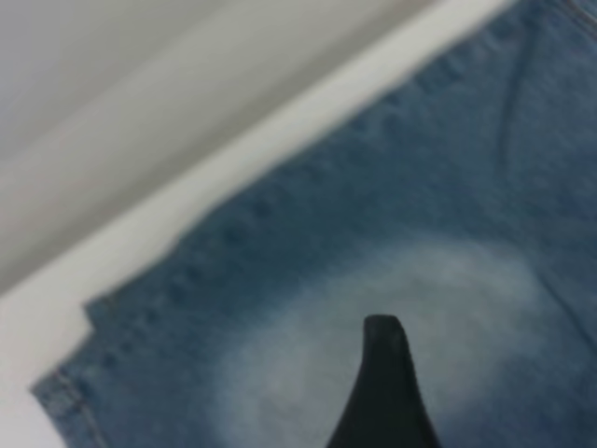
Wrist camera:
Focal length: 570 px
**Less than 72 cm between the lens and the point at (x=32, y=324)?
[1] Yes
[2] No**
1

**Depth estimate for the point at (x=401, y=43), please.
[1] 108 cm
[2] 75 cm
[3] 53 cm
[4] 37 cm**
4

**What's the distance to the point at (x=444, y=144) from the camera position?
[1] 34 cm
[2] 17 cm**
1

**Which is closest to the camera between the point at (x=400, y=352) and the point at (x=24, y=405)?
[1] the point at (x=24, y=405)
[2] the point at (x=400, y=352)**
2

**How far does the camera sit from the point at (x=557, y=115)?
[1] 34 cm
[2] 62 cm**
1

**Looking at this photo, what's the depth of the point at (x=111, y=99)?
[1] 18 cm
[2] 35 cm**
2

